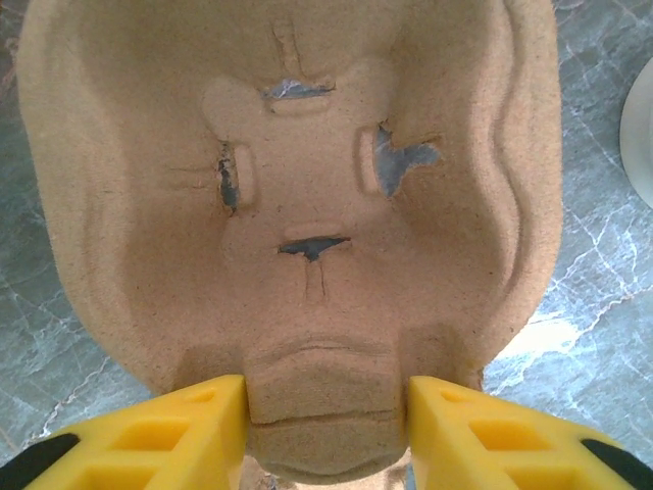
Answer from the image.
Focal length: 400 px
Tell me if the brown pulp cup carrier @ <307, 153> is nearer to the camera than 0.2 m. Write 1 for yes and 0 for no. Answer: 1
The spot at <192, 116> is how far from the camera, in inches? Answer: 4.3 in
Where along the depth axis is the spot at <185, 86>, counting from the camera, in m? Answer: 0.105 m
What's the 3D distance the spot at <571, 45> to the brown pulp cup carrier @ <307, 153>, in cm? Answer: 8.3 cm
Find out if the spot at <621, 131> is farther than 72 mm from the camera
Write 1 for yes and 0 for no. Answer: 1
